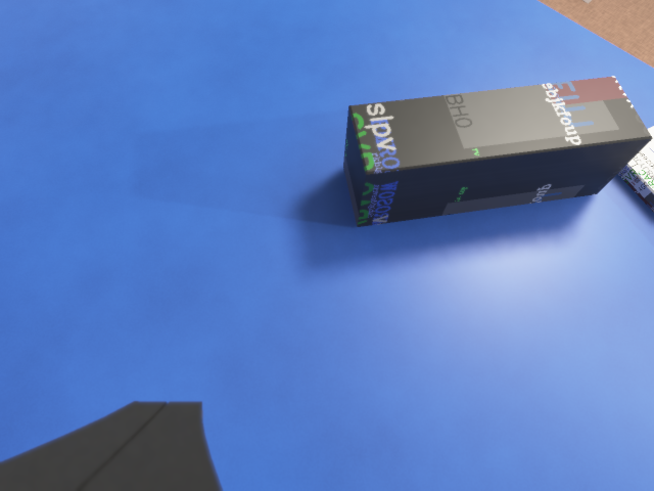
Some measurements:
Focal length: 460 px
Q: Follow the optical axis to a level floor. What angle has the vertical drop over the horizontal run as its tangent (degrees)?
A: 63
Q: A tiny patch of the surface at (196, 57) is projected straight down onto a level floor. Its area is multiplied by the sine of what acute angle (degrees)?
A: 90
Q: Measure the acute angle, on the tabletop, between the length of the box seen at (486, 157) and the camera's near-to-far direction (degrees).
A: 78
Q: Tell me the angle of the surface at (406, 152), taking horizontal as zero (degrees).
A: 0
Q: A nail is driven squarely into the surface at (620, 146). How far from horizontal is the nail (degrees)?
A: 2
